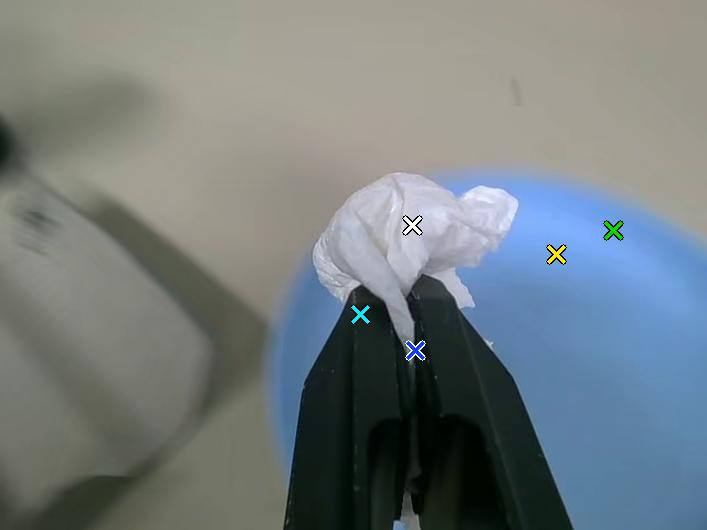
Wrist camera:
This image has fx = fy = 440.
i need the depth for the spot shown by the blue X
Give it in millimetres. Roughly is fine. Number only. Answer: 71
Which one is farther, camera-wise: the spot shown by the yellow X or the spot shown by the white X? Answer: spot shown by the yellow X
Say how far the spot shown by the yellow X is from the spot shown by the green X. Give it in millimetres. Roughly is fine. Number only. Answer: 30
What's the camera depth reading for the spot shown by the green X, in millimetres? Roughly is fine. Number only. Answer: 198
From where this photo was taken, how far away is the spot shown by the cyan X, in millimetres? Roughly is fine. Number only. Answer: 73
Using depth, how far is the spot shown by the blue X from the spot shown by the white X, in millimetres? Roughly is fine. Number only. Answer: 27
